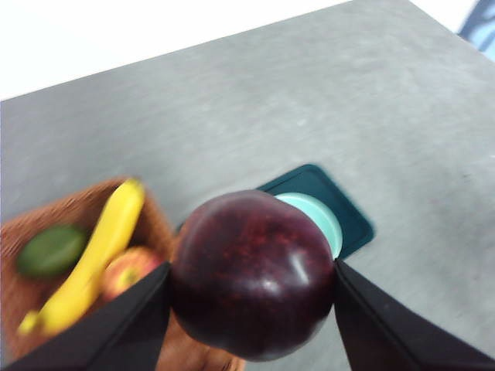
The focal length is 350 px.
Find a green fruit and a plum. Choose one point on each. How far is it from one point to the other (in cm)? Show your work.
Green fruit: pixel (50, 249), depth ≈ 40.6 cm
Plum: pixel (254, 272), depth ≈ 9.9 cm
Offset across the image ≈ 23.9 cm
Depth offset = 40.6 − 9.9 = 30.7 cm
Total distance = √(offset across the image² + depth offset²) = √(23.9² + 30.7²) = 38.9 cm
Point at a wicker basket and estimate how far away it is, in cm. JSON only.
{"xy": [58, 212], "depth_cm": 43.1}
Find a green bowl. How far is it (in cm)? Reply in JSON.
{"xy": [319, 216], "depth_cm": 49.5}
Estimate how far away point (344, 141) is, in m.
0.643
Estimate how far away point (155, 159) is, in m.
0.567
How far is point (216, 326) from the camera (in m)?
0.100
